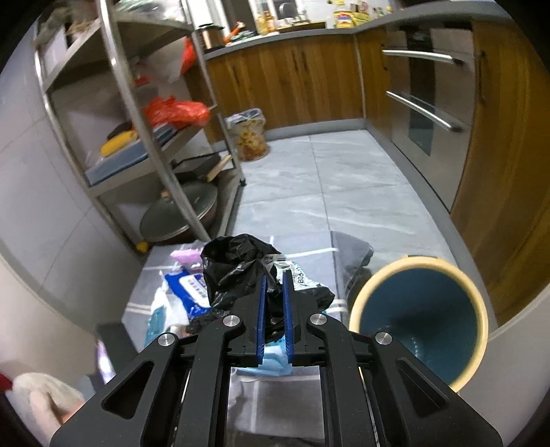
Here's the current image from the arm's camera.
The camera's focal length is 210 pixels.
The camera sees point [326, 150] at a depth of 1236 millimeters.
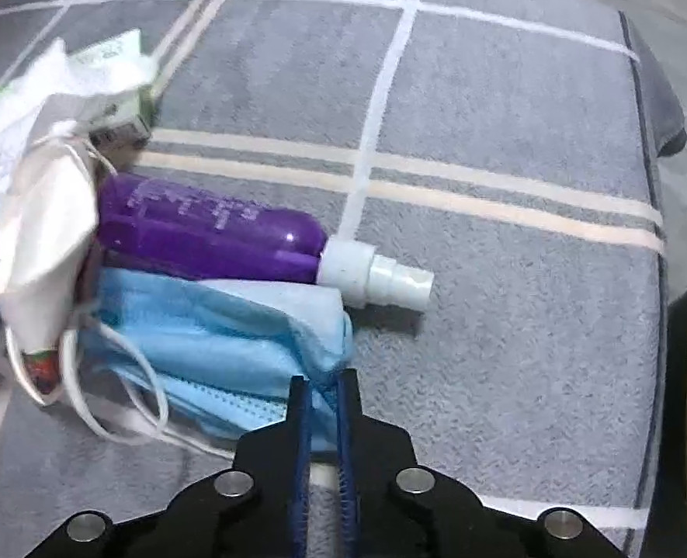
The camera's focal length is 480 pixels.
The camera sees point [168, 267] at a depth of 158 millimeters.
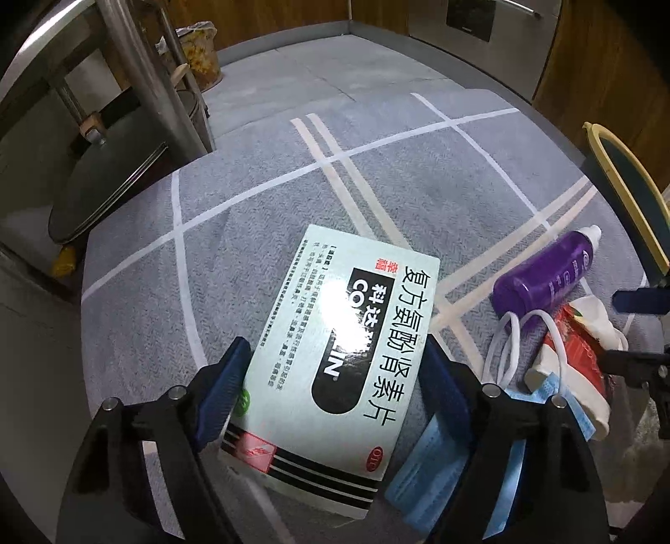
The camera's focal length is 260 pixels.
The camera sees point [383, 289] at a depth of 115 millimeters.
